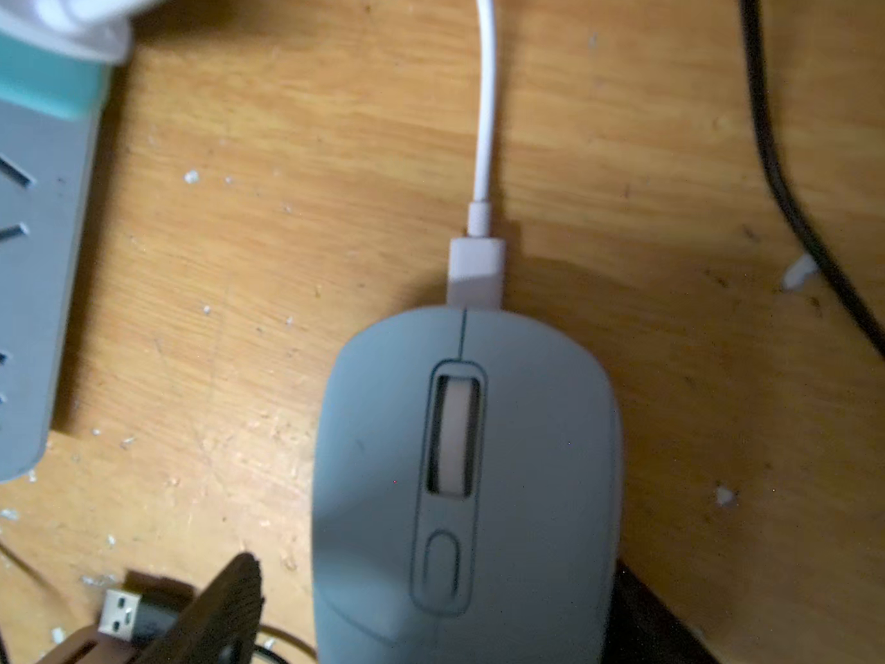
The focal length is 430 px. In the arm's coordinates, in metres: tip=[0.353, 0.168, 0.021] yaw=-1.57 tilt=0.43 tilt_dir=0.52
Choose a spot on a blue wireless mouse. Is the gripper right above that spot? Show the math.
Blue wireless mouse: at (486, 525)
Going straight down, the gripper lands at: (413, 573)
Gap right in the picture ≈ 0.017 m
Gap up in the picture ≈ 0.025 m
Picture right, in the arm's axes = (cos(yaw), sin(yaw)) = (cos(-1.57), sin(-1.57)) = (0.001, -1.000)
Picture up, in the arm's axes = (-sin(yaw), cos(yaw)) = (1.000, 0.001)
Move = gap right × picture right + gap up × picture up = 0.017 × (0.001, -1.000) + 0.025 × (1.000, 0.001) = (0.025, -0.017) m
Goal = tip + move = (0.353, 0.168) + (0.025, -0.017) = (0.378, 0.151) m
Distance to move = √(0.025² + (-0.017)²) = 0.030 m
Lined up (within 0.02 m)? 0.030 ≥ 0.02, so no
